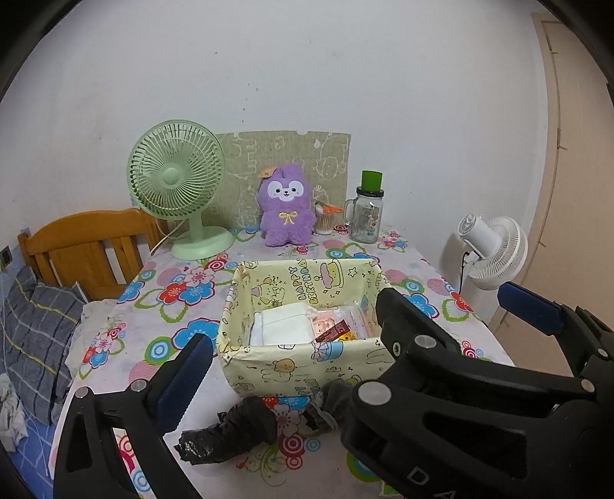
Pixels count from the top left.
Q1. With x counting up from the image's left edge, would assigning the green desk fan's x to the purple plush toy by mistake give an x that is too large or too small?
A1. too small

Q2. If the green desk fan were shoved sideways into the purple plush toy, which side of the green desk fan would take the hit, left or right, as the camera sees it?
A2. right

Q3. First claim: the purple plush toy is closer to the camera than the green desk fan. Second claim: the green desk fan is closer to the camera than the purple plush toy. Which should be accepted, the first claim or the second claim?
A3. the second claim

Q4. Relative to the green desk fan, does the purple plush toy belong to the foreground or the background of the shot?
A4. the background

